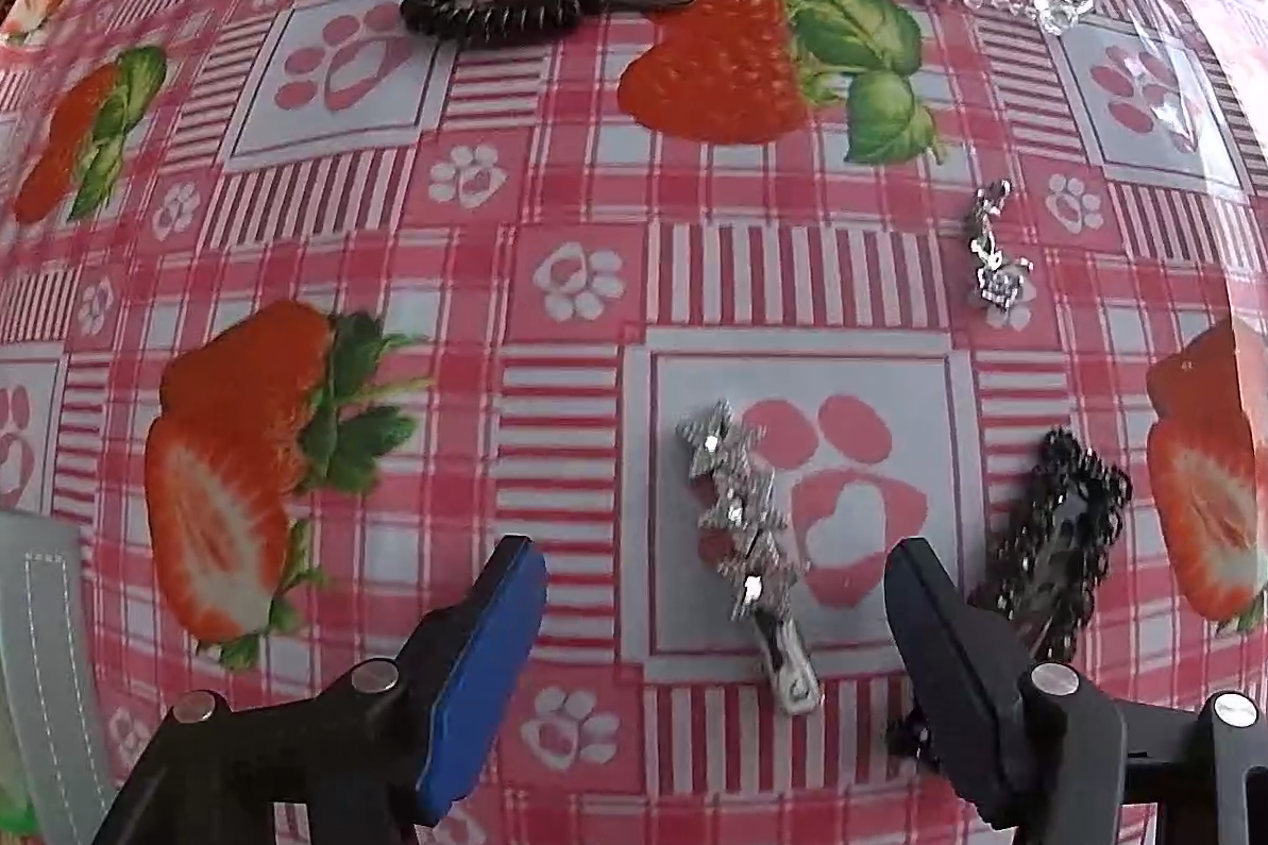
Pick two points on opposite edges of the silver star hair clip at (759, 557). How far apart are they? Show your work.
Physical size ~ 1.5 cm
Opposite edges: (716, 571), (787, 548)
Size in pixels = sqrt((787 - 716)**2 + (571 - 548)**2) = 75 px
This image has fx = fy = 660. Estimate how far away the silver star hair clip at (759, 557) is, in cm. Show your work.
Distance from the camera = focal length * physical size / size in pixels = 660 * 1.5 / 75 = 13.2 cm
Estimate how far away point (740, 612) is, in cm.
12.3
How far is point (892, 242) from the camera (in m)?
0.15
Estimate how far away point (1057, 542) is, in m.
0.12
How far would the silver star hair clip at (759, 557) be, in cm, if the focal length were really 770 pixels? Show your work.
Distance from the camera = focal length * physical size / size in pixels = 770 * 1.5 / 75 = 15.4 cm
